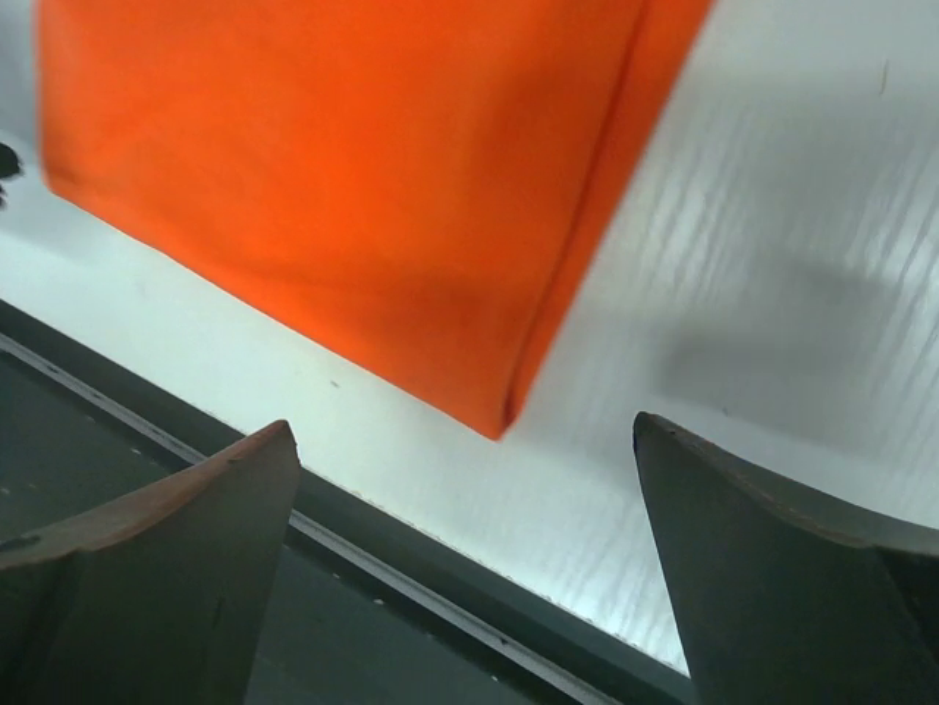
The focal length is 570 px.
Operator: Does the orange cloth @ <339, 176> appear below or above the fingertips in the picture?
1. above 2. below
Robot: 1. above
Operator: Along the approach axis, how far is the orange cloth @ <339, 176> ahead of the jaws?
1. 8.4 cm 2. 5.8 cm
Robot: 1. 8.4 cm
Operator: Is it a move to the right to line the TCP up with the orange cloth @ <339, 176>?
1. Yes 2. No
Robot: 2. No
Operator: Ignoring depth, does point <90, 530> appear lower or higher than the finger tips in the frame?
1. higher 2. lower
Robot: 2. lower
